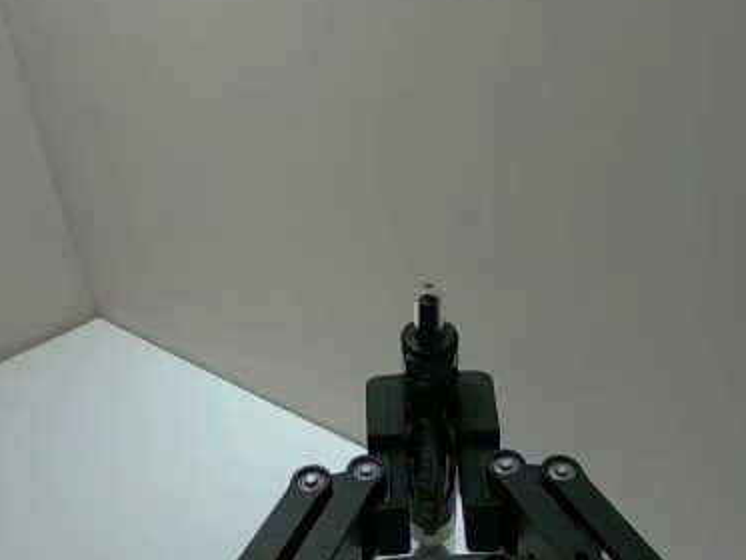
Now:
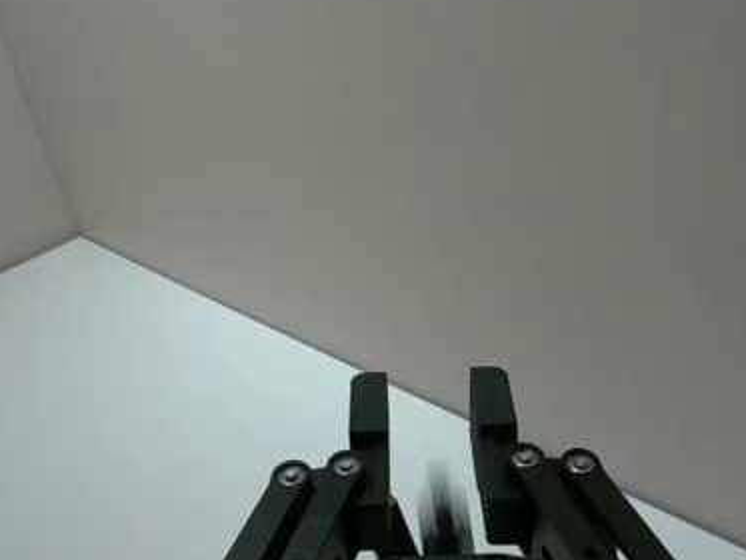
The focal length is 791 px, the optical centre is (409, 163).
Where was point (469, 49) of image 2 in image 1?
[486, 164]
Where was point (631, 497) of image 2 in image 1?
out of view
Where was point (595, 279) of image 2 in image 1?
[597, 370]
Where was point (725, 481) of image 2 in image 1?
[717, 559]
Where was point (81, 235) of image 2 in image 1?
[99, 315]
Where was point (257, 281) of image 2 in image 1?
[274, 363]
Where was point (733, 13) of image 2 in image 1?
[716, 148]
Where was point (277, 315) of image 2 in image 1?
[292, 396]
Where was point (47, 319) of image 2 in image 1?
[67, 396]
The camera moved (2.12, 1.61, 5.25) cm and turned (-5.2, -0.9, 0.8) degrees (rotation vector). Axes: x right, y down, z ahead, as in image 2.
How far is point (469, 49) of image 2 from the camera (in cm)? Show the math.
Same point in image 1: (486, 164)
Lens distortion: small
With the camera's turn undone = (486, 164) rotated by (5.2, 0.9, -0.8) degrees = (498, 91)
Disparity in y = 91 - 49 = 42 px
Pixels from centre = 91 - 163 = -72 px
Depth = (focal length × move down - pixels from centre × move ahead) / disparity = (791 × 1.61 - (-72) × 5.25) / 42 = (1273.51 - (-378)) / 42 = 1651.51 / 42 = 39.3 cm
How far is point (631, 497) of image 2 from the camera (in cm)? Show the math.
Same point in image 1: out of view, so can't triangulate
Depth by eye ≈ 44.5 cm
